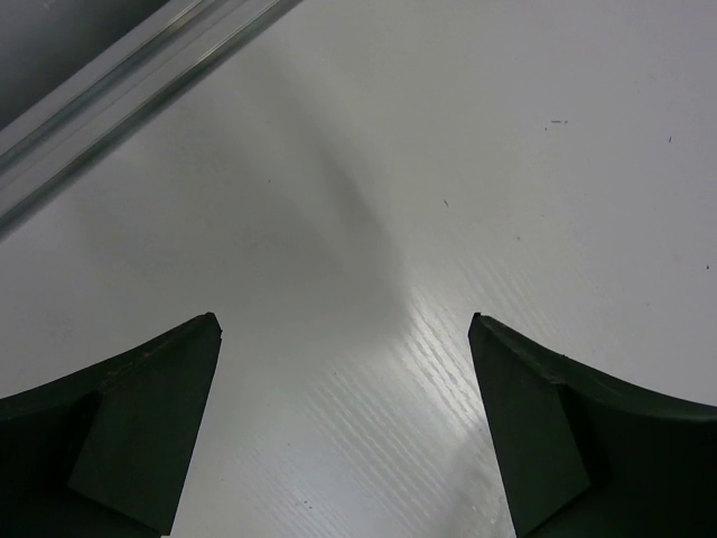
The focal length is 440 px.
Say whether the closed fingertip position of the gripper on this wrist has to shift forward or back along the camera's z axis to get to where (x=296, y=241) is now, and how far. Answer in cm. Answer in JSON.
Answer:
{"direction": "forward", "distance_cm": 7.2}

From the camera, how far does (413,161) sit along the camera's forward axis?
223 millimetres

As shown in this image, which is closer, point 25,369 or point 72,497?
point 72,497

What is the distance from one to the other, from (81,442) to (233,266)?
14.7cm

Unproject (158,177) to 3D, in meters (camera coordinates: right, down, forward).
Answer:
(-0.100, -0.045, 0.213)

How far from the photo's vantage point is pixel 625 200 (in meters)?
0.234

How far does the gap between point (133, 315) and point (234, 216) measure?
2.78 inches

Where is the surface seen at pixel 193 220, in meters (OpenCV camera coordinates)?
(-0.084, -0.024, 0.217)

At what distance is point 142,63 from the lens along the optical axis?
0.218m

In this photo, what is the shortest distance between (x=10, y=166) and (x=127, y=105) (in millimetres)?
68

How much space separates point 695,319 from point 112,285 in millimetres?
313

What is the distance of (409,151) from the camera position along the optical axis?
222mm

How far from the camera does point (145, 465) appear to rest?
0.100 meters

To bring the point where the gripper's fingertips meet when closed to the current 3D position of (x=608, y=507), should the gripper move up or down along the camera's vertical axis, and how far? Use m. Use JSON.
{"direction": "down", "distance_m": 0.019}

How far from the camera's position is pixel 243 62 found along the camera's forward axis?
0.696ft

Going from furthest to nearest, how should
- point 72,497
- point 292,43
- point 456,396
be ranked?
1. point 456,396
2. point 292,43
3. point 72,497

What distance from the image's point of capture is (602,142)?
0.757 ft

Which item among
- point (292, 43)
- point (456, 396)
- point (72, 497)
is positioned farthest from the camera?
point (456, 396)

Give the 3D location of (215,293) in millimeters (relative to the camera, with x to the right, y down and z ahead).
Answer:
(-74, 12, 221)

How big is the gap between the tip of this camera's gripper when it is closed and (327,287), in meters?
0.077

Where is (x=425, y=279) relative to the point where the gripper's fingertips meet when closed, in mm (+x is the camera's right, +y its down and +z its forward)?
(39, -13, 80)

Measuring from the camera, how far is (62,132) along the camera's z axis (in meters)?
0.217

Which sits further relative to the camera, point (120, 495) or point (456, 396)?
point (456, 396)

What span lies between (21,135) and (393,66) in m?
0.196

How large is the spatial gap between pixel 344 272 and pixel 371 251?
1.8cm

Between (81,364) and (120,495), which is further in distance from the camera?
(81,364)

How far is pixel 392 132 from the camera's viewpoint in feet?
0.725
